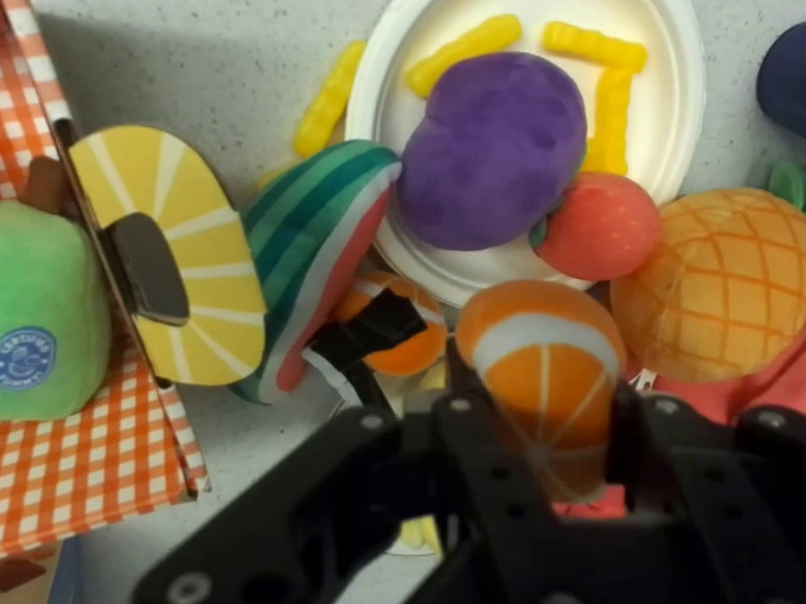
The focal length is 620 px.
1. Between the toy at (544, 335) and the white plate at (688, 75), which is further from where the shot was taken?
the white plate
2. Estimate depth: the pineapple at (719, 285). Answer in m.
about 0.262 m
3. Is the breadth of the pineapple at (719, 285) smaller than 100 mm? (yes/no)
yes
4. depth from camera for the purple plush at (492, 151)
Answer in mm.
about 231 mm
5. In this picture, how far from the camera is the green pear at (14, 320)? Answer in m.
about 0.209 m
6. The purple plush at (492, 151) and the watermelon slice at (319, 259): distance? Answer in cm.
about 7.6 cm
